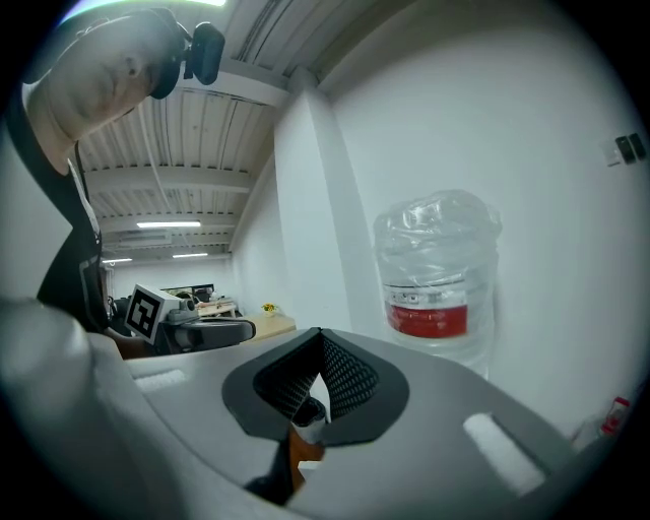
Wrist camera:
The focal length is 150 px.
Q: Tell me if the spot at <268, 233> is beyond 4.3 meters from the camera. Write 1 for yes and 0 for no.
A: 0
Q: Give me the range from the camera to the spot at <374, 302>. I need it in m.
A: approx. 0.726 meters
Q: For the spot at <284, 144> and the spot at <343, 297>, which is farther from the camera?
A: the spot at <284, 144>
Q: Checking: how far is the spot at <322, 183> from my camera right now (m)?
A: approx. 0.701 meters
